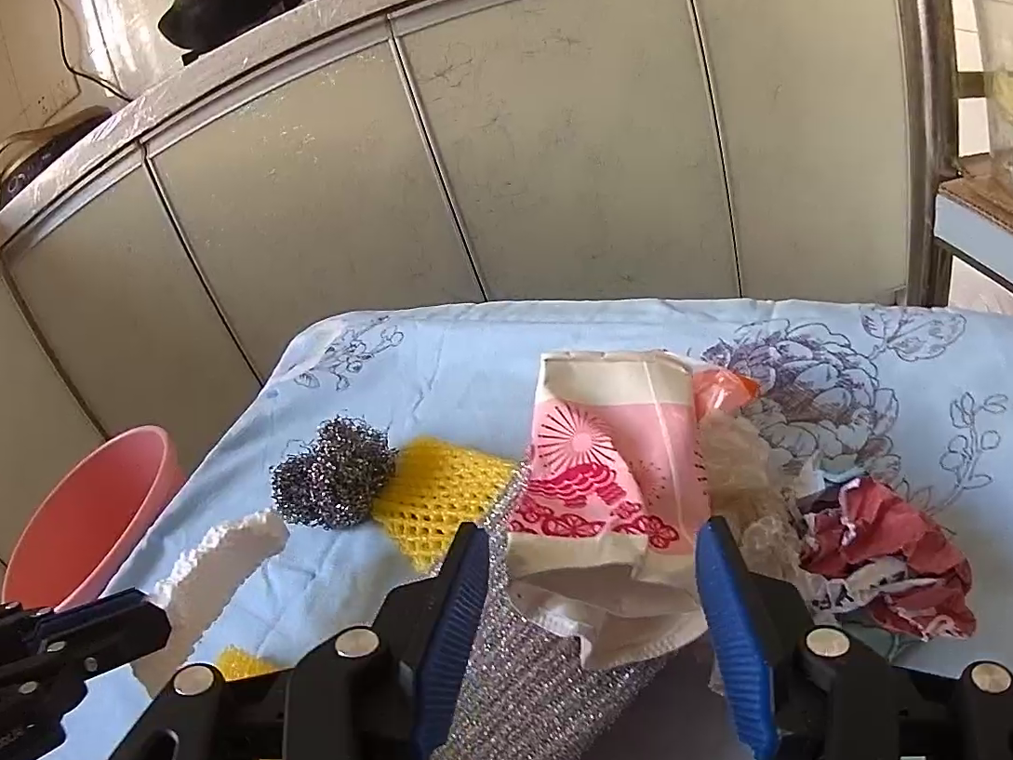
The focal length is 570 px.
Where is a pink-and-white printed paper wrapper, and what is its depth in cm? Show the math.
Location: (606, 518)
Edges: (513, 510), (708, 510)
Apparent size = 708 - 513 = 195 px
Actual size ≈ 5.2 cm
Distance from the camera = focal length × actual size / apparent size = 570 × 5.2 / 195 = 15.2 cm
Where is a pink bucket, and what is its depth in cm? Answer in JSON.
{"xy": [111, 497], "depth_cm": 40.4}
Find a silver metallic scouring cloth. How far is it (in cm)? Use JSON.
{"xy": [529, 711], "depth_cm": 12.9}
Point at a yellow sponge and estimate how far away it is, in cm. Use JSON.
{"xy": [441, 485], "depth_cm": 25.3}
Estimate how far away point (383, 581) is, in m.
0.236
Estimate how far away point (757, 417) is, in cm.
26.2
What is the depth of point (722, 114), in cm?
76.1
